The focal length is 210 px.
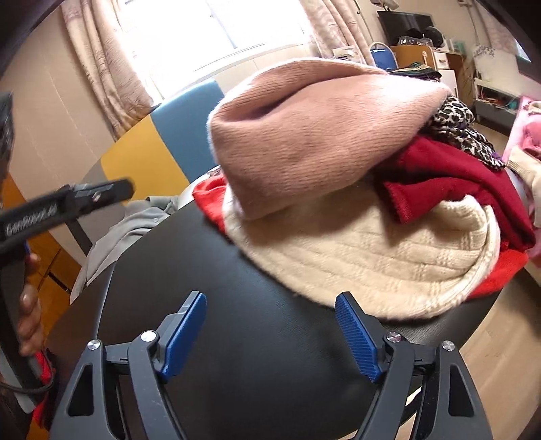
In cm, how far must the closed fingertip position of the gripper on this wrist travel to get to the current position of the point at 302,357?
7.4

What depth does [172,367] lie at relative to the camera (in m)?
0.061

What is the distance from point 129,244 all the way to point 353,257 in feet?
2.886

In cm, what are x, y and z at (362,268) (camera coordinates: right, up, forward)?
(7.9, -2.7, 16.7)

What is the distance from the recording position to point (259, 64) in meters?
0.987

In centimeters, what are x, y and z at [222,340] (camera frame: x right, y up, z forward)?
(-5.0, -10.9, 19.8)

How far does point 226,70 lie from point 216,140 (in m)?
1.244

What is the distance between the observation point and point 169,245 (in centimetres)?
40.3

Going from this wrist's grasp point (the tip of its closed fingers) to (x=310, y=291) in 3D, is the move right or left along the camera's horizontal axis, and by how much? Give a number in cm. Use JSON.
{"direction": "right", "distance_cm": 3.7}

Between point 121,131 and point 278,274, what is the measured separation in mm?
1260

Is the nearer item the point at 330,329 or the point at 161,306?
the point at 330,329

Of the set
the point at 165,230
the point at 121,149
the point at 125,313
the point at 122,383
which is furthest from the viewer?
the point at 121,149

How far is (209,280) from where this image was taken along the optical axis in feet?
0.897

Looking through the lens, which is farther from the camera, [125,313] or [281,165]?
[125,313]

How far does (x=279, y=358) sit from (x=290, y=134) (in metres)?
0.188

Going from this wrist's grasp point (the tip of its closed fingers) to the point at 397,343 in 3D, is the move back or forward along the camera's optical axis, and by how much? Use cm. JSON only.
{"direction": "back", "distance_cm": 6.6}

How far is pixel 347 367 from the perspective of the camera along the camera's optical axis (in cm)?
13.2

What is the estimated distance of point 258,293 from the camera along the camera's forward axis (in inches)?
8.81

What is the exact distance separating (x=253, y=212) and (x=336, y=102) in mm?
135

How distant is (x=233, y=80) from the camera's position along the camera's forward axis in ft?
3.308

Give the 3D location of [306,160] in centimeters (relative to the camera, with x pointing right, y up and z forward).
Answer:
(2.9, 6.0, 15.5)

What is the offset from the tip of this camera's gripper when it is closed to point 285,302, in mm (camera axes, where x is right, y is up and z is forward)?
(14, -28, 72)

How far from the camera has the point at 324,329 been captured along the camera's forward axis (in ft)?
0.538

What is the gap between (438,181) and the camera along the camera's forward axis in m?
0.122

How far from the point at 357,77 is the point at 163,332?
26.8 centimetres

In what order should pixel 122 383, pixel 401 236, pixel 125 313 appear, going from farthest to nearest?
pixel 125 313 → pixel 122 383 → pixel 401 236

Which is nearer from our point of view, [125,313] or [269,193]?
[269,193]
